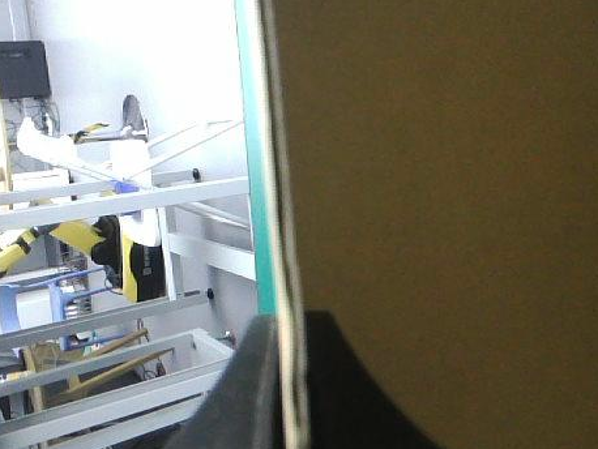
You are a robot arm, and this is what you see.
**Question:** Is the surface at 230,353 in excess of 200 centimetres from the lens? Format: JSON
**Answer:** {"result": true}

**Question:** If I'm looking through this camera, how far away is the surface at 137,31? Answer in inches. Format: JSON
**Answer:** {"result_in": 134.5}

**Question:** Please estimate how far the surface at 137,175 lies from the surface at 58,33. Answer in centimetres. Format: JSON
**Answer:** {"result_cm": 294.4}

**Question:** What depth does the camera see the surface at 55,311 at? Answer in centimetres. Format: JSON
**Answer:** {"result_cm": 371.1}

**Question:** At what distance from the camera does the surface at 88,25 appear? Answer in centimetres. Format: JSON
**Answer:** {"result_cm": 413.8}

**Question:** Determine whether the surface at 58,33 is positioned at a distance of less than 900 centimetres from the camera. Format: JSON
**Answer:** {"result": true}

